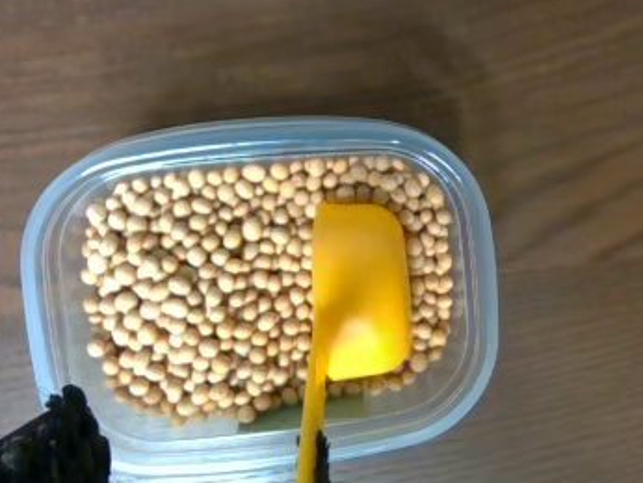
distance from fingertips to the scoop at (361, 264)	11.7 centimeters
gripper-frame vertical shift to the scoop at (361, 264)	down: 3.2 centimeters
